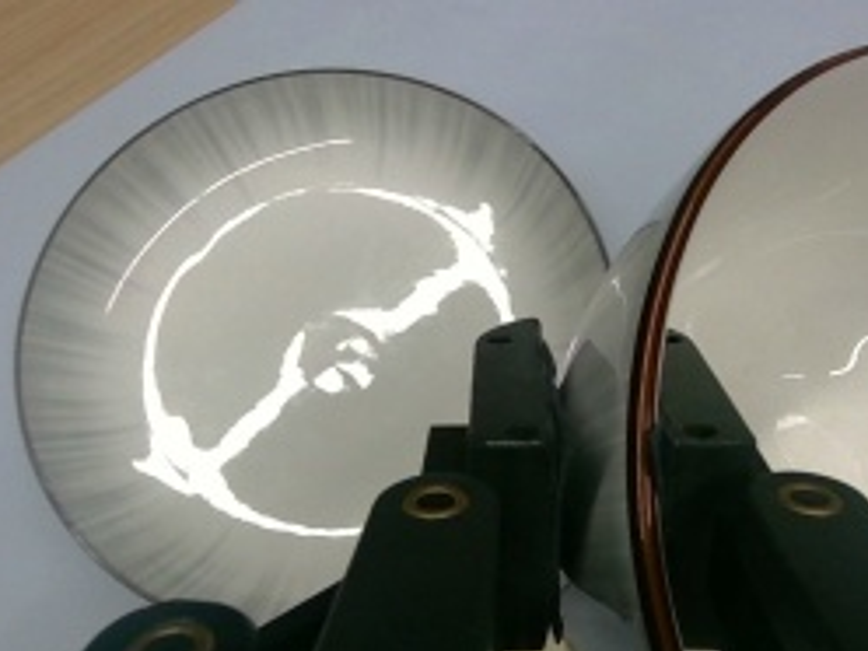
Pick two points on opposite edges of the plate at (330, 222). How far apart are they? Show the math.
Physical size ≈ 17.9 cm
Edge pixels: (67, 523), (486, 111)
Size in the image = √((486 - 67)² + (523 - 111)²) = 588 px
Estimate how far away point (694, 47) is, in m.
0.293
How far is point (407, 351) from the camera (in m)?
0.255
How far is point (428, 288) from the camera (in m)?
0.260
